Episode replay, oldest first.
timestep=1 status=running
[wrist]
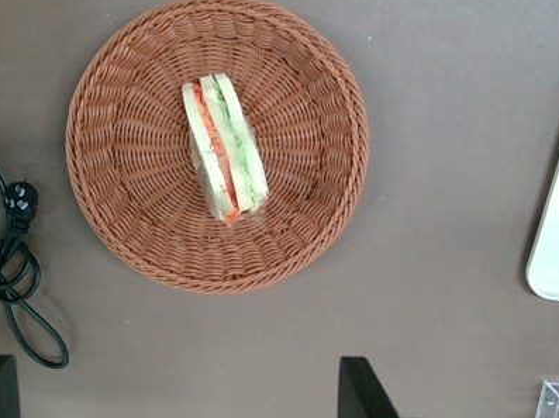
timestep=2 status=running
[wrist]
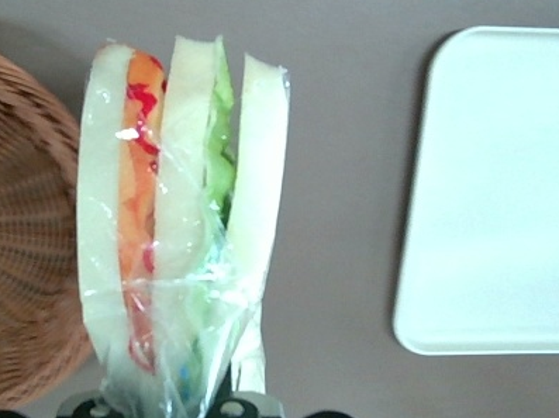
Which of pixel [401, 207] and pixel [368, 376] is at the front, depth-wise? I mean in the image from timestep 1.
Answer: pixel [368, 376]
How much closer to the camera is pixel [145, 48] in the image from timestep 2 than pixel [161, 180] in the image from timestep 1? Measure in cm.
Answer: 20.0 cm
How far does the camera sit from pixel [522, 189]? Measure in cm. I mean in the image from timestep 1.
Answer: roughly 62.0 cm
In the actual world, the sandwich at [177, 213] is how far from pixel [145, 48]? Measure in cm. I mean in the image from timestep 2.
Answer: roughly 28.2 cm
